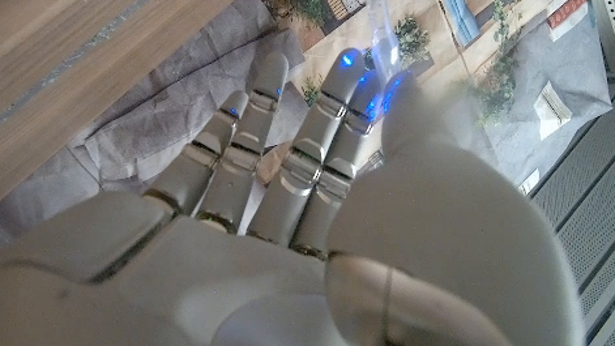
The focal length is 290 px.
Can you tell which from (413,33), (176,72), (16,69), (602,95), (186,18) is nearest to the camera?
(16,69)

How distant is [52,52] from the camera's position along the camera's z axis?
0.219 m

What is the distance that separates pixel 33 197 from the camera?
463 mm

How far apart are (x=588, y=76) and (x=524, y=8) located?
33.3cm

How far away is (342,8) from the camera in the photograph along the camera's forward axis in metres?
0.594

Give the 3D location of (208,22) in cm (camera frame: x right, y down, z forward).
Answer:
(-18.6, -25.9, 52.4)

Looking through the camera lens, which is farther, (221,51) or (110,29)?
(221,51)

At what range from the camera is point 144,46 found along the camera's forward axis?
37.0cm

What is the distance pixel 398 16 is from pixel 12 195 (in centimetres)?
80.1

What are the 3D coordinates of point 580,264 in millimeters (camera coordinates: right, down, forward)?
(1149, 356, 1349)

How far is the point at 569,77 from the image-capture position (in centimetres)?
89.3

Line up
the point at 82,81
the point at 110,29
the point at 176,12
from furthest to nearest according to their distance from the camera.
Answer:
the point at 176,12 > the point at 82,81 > the point at 110,29

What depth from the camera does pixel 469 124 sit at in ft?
2.444

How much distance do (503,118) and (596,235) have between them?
1.065 m

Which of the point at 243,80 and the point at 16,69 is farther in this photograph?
the point at 243,80

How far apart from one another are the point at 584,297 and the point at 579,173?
0.685 m

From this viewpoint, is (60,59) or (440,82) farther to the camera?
(440,82)

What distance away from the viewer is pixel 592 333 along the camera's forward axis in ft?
3.843

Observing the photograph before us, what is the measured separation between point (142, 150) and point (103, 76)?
0.188 metres

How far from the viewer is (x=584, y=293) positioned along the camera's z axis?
1271 mm

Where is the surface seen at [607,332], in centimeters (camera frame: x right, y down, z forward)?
(106.7, 52.5, 115.3)

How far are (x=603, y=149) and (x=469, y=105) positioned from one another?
1.501 meters

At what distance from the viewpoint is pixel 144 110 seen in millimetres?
505
